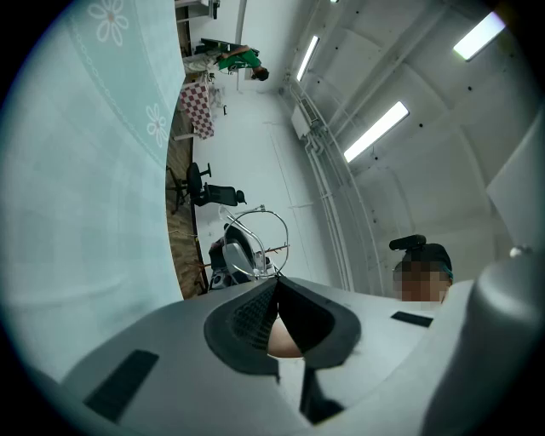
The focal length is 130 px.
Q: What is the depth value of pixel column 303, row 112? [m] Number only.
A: 2.62
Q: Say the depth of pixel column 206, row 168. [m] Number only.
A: 2.38
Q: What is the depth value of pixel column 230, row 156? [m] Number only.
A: 2.54
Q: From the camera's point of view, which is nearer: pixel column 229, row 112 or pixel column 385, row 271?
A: pixel column 385, row 271
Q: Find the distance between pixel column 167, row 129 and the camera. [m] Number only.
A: 0.33
